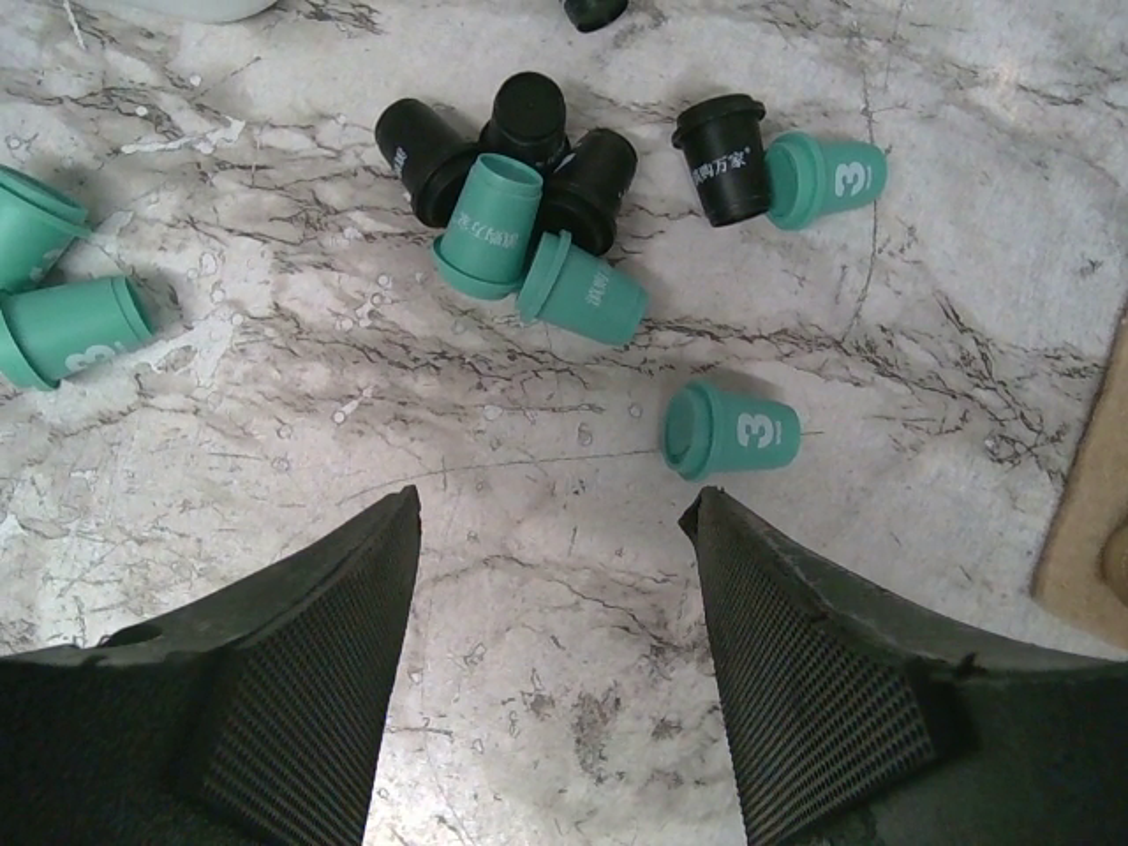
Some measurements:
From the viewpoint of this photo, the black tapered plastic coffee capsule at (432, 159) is 24.2 cm away.
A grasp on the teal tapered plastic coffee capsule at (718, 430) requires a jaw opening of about 2.7 cm.
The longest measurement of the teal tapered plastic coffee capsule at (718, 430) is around 4.9 cm.
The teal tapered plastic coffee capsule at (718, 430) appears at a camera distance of 23.5 cm.
